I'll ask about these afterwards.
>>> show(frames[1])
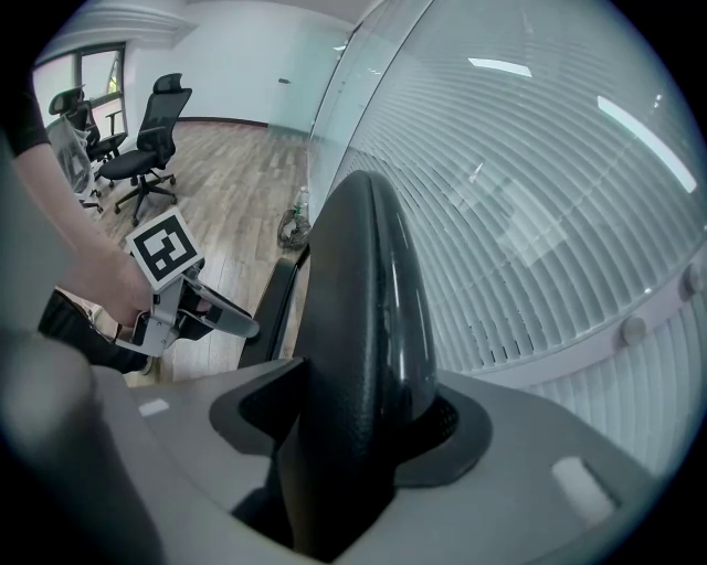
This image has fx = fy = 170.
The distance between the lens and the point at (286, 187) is 182 cm.
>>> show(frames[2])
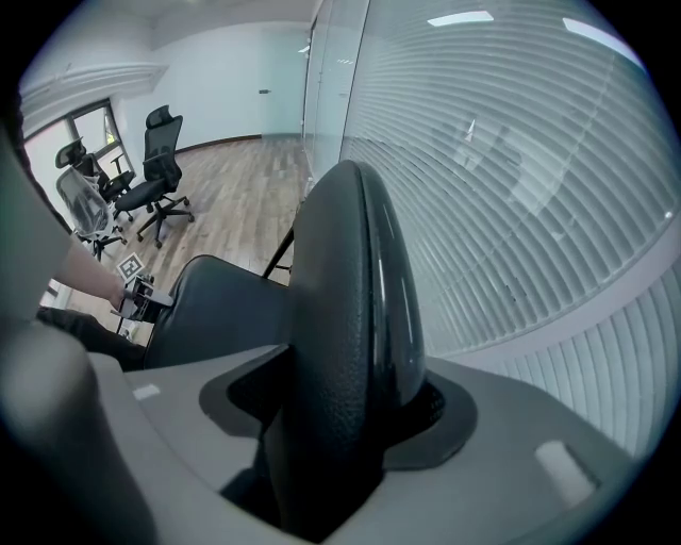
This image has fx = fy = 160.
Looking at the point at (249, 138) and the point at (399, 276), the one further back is the point at (249, 138).
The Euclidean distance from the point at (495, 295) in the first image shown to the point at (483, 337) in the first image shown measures 8 cm.
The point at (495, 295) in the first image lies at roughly 22 cm from the camera.
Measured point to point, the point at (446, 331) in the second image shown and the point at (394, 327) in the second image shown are 39 cm apart.
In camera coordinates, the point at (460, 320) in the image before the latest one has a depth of 28 cm.
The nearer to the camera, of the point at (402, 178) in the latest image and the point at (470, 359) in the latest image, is the point at (470, 359) in the latest image.
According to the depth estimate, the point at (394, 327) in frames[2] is 7 cm from the camera.
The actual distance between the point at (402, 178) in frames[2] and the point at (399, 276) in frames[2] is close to 49 cm.
